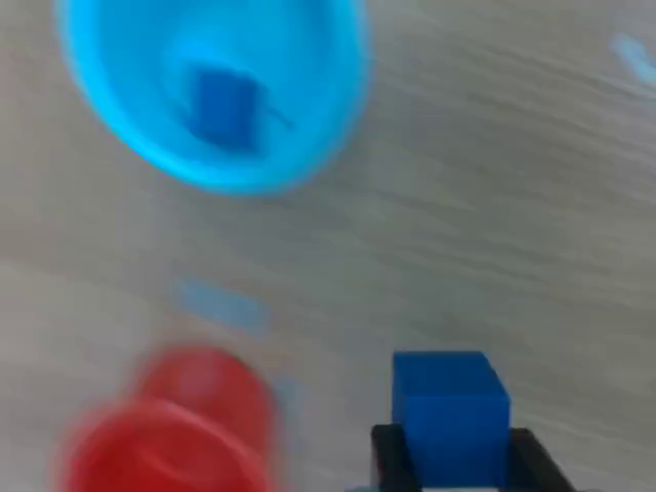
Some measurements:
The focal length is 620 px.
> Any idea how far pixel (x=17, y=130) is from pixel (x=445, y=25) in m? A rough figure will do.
0.20 metres.
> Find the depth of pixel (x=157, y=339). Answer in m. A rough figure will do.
0.33 metres.
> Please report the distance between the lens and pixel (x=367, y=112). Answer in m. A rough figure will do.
0.29 metres.
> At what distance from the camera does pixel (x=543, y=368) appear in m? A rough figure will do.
0.32 metres.
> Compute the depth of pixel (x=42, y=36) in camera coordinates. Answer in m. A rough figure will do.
0.29 metres.
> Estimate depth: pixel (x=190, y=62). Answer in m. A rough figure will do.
0.28 metres.
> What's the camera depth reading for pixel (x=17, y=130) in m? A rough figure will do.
0.30 metres.
